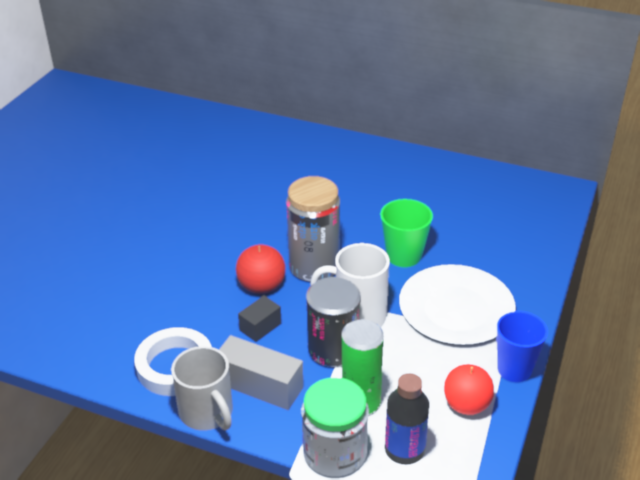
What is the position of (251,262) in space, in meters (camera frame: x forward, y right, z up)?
(1.342, -0.102, -0.034)

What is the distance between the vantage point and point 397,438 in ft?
3.625

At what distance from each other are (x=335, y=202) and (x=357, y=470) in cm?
39.9

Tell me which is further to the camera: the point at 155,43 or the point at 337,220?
the point at 155,43

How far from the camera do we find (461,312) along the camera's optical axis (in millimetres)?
1340

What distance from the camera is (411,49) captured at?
5.207 feet

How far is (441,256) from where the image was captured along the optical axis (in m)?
1.449

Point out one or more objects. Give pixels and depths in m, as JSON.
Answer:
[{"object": "block", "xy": [263, 372], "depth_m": 1.187}, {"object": "mug", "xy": [207, 399], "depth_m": 1.144}]

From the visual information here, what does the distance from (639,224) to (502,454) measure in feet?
6.544

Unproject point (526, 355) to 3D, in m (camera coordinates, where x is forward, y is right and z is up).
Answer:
(1.193, 0.274, -0.153)

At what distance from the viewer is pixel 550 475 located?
7.169 ft

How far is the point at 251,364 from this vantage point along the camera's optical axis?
1.198m

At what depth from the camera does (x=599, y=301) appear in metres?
2.658

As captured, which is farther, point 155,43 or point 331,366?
point 155,43

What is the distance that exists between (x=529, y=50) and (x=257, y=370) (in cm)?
72.5

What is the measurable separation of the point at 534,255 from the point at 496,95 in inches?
12.16

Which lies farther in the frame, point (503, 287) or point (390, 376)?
point (503, 287)

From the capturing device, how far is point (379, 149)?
169.1cm
